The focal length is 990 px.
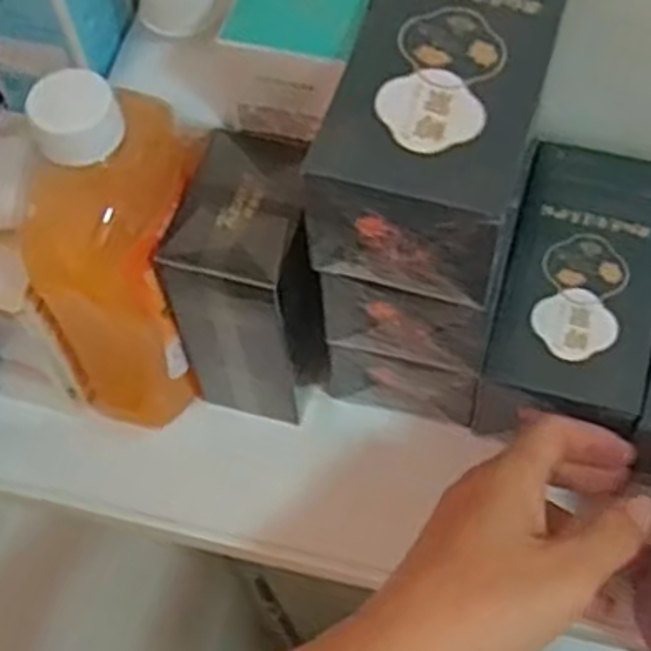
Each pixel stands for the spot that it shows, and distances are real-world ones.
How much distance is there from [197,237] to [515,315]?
140mm

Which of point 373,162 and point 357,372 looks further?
point 357,372

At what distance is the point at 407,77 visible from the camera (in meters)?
0.34

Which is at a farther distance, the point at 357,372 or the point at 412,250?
the point at 357,372

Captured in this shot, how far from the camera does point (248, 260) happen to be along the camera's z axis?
0.37 m

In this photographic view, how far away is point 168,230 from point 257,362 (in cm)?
7.0

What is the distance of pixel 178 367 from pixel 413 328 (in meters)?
0.11

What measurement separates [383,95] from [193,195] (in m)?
0.09

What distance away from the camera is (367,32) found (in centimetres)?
34.9

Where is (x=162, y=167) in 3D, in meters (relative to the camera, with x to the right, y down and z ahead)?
(-0.060, -0.058, 0.372)

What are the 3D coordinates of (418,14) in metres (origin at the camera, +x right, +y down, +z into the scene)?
(0.033, -0.108, 0.348)

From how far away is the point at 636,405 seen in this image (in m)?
0.40

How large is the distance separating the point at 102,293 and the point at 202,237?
4.3 centimetres

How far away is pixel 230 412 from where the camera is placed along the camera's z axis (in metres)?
0.47

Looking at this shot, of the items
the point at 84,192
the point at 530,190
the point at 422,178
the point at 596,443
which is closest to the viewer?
the point at 422,178

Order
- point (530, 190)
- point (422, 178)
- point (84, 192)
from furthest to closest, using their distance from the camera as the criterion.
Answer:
point (530, 190), point (84, 192), point (422, 178)

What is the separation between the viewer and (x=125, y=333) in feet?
1.31

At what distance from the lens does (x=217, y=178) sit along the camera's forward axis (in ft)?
1.28

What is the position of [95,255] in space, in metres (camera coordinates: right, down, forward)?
(-0.082, -0.025, 0.359)

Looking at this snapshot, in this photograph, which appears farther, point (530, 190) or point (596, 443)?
point (530, 190)

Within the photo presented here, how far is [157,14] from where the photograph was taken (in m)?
0.40

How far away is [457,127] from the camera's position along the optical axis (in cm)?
32.7

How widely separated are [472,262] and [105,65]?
0.632 ft
